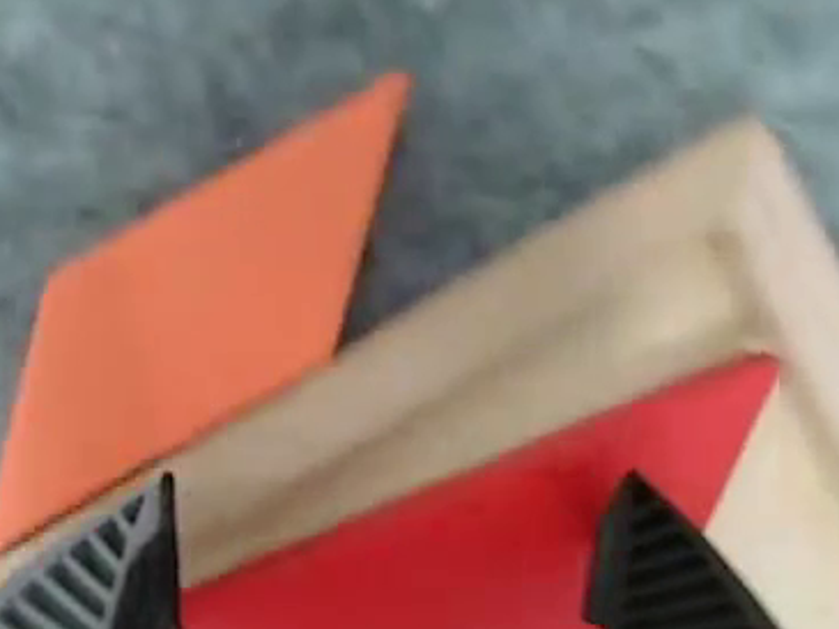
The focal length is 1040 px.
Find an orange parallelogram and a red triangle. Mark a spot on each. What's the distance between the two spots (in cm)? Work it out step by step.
Orange parallelogram: at (198, 308), depth ≈ 12.0 cm
Red triangle: at (463, 609), depth ≈ 12.4 cm
Offset in the image plane ≈ 4.7 cm
Depth offset = 12.4 − 12.0 = 0.4 cm
Distance = √(offset in the image plane² + depth offset²) = √(4.7² + 0.4²) = 4.7 cm
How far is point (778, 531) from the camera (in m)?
0.120
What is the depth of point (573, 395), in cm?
12.1
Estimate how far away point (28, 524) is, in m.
0.124
